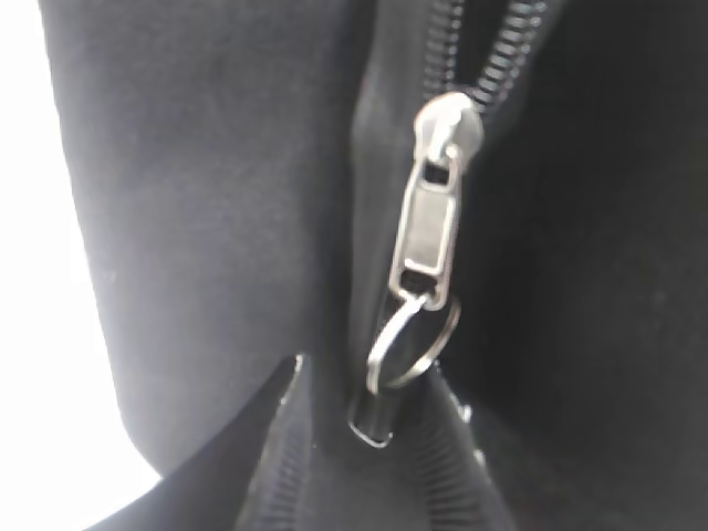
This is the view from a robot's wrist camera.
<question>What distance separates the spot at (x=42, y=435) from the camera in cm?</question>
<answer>The depth is 18.6 cm.</answer>
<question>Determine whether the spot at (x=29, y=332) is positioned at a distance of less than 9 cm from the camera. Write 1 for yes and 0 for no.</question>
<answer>0</answer>
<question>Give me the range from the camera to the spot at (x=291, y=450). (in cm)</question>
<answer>9.2 cm from the camera.</answer>
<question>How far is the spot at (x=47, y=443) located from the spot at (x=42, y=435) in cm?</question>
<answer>My estimate is 0.4 cm.</answer>
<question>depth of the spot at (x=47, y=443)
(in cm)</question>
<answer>18.4 cm or so.</answer>
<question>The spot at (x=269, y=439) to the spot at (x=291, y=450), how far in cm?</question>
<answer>The distance is about 1.1 cm.</answer>
